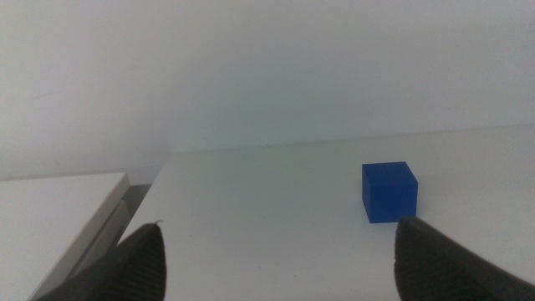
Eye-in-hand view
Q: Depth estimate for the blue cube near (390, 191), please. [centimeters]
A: I'd estimate 39.9 cm.
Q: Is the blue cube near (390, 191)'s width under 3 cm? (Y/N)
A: N
